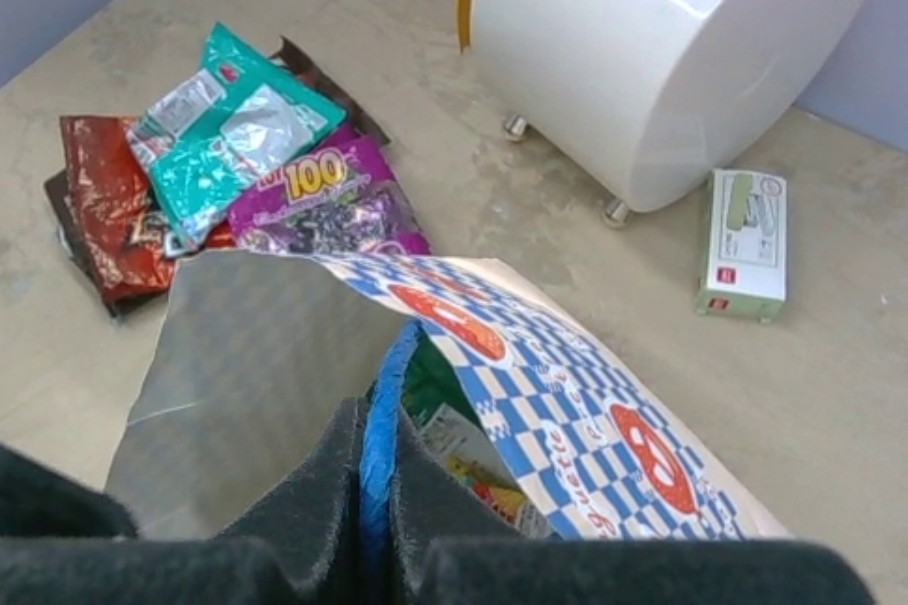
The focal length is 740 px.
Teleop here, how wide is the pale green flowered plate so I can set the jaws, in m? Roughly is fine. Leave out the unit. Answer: Not found
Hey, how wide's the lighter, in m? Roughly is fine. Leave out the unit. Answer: Lighter not visible
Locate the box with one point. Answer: (747,240)
